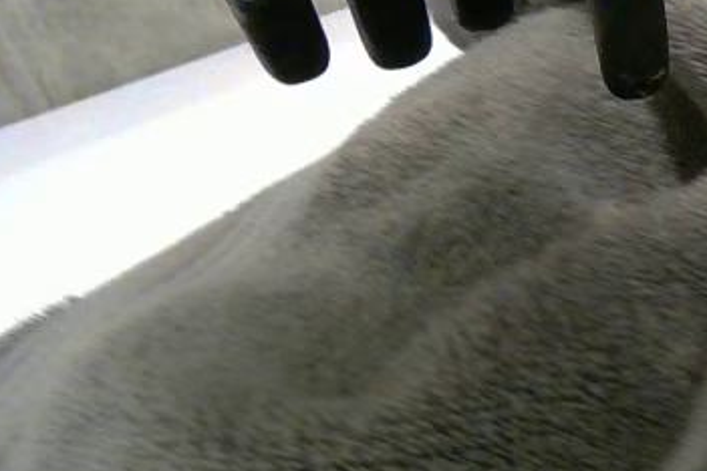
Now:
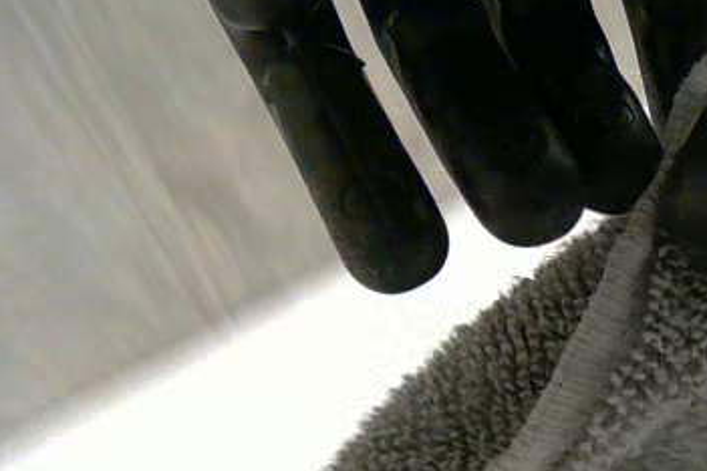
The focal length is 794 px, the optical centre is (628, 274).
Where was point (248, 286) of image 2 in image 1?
[63, 59]
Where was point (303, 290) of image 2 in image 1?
[132, 74]
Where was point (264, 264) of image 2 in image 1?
[84, 36]
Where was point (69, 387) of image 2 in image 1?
out of view
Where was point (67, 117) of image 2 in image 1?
out of view
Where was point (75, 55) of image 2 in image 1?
out of view
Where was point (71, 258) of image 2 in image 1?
out of view
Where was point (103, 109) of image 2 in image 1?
out of view
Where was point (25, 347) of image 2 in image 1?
out of view
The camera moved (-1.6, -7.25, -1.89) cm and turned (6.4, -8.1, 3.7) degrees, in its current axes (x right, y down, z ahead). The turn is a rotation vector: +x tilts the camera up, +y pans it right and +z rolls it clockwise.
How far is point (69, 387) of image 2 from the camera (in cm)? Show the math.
Same point in image 1: out of view, so can't triangulate
Depth ~ 55.2 cm
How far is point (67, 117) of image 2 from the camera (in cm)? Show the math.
Same point in image 1: out of view, so can't triangulate
Depth ~ 53.7 cm
